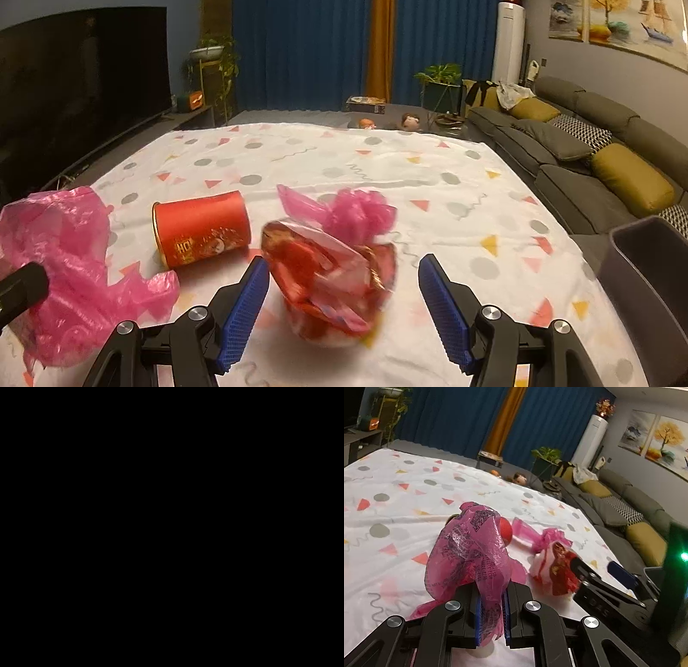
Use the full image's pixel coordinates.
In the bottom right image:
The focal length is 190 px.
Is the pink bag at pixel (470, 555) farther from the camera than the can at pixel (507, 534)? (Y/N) N
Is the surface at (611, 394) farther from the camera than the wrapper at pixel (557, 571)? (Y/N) Y
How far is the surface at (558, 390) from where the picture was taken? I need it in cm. 268.8 centimetres
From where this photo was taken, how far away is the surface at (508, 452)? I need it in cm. 321.0 centimetres
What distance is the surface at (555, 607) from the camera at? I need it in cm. 26.1 centimetres
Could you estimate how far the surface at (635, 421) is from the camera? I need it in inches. 93.3 inches
